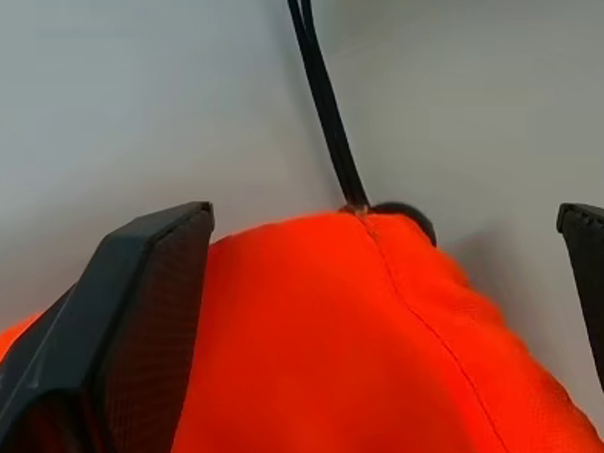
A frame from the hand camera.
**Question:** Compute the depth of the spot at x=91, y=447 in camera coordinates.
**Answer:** 0.063 meters

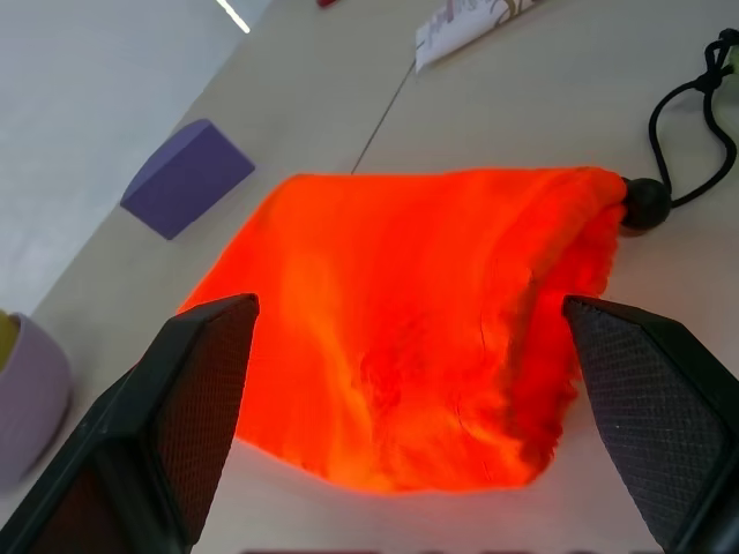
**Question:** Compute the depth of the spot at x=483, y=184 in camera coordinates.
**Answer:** 0.160 meters

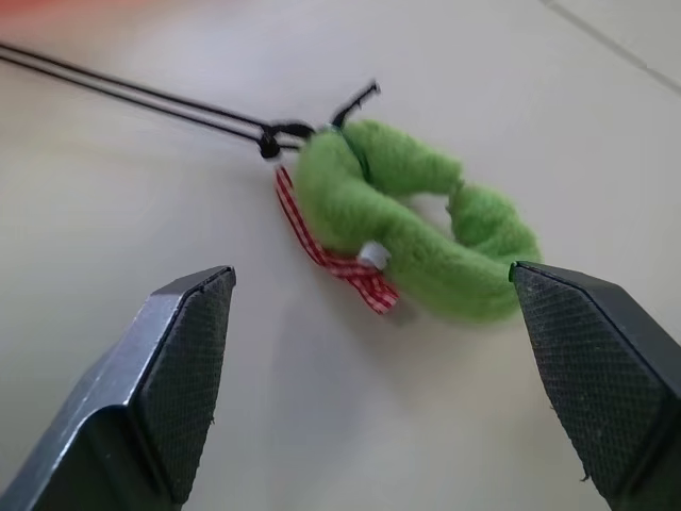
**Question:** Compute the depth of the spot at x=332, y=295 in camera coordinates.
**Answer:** 0.138 meters

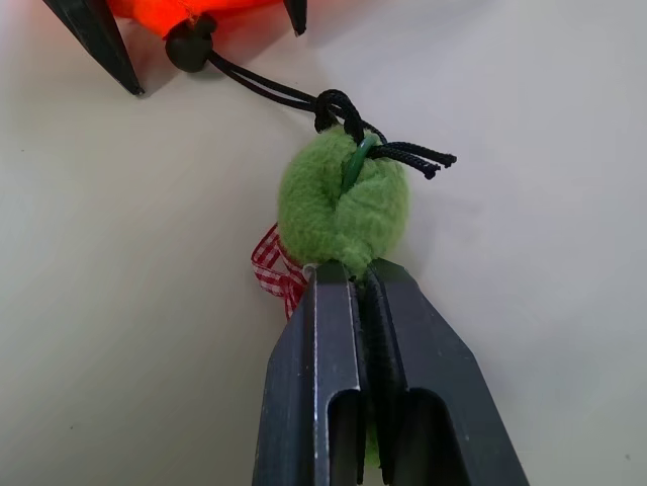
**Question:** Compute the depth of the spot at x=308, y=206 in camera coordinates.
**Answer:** 0.097 meters

